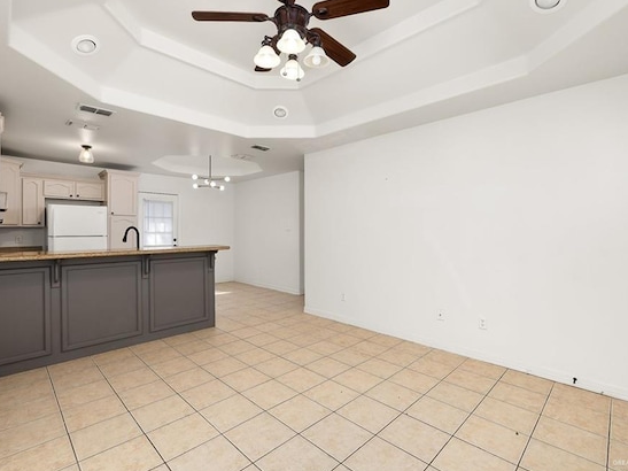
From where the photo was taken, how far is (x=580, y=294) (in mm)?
2744

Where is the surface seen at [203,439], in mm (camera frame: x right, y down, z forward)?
(-688, 1269, 2009)

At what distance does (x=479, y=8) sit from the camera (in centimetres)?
235

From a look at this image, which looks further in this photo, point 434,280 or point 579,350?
point 434,280

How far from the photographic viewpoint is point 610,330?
2613 mm

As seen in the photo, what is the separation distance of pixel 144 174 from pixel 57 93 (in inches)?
158

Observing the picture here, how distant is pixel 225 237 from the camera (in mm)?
7987

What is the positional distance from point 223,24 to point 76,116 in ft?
6.68

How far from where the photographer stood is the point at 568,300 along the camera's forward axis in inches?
110

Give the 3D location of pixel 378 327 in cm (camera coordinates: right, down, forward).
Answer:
(83, 119, 418)

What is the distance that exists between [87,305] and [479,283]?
13.2 feet

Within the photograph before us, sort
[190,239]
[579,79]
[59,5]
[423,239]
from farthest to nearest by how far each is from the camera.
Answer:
[190,239] > [423,239] > [579,79] > [59,5]

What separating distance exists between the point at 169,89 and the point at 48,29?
1.07 metres

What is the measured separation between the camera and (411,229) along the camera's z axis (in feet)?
12.6

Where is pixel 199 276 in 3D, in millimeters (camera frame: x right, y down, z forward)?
(-1510, 534, 4216)

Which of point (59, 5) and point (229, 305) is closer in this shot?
point (59, 5)

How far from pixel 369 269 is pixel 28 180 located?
5521 mm

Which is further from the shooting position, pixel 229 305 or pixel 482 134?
pixel 229 305

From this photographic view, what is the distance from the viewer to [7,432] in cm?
205

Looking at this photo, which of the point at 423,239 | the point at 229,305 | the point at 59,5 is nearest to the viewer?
the point at 59,5

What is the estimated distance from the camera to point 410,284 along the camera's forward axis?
3.87 m

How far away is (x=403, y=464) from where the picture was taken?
1821mm

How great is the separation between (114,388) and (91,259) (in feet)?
4.55
